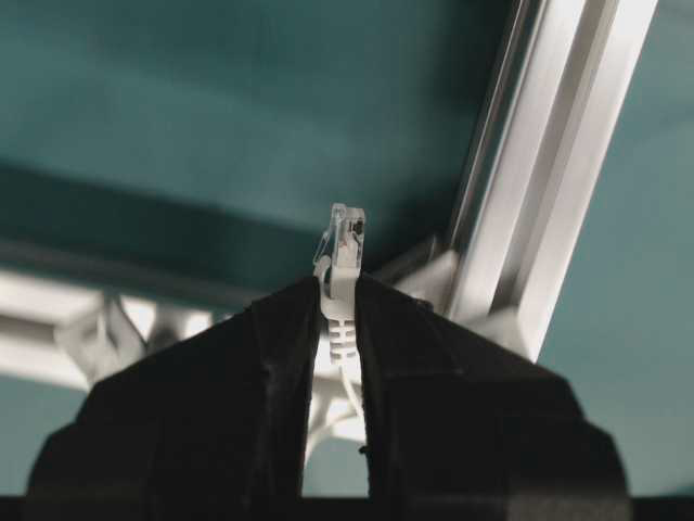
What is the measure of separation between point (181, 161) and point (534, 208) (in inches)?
4.18

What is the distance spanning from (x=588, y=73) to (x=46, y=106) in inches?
6.09

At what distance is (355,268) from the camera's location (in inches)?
6.20

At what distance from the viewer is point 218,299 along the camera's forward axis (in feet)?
0.688

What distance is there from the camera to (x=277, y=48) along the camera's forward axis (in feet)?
0.684

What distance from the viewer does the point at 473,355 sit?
3.80 inches

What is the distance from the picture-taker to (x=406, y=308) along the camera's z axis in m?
0.118

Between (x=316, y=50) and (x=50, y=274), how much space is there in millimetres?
100

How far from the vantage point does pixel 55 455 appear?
0.229 ft

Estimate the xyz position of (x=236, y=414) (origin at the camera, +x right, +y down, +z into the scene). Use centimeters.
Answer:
(-1.2, 1.6, 7.8)

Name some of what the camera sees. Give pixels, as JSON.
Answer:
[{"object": "clear plug", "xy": [344, 253]}]

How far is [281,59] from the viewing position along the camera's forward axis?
0.210 meters

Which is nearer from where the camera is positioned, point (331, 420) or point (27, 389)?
point (331, 420)

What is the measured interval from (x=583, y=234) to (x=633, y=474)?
3.77 inches

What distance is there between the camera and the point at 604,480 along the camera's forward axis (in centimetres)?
6.9

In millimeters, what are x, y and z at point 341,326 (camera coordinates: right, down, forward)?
(0, 13, 164)

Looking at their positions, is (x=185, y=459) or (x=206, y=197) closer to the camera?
(x=185, y=459)
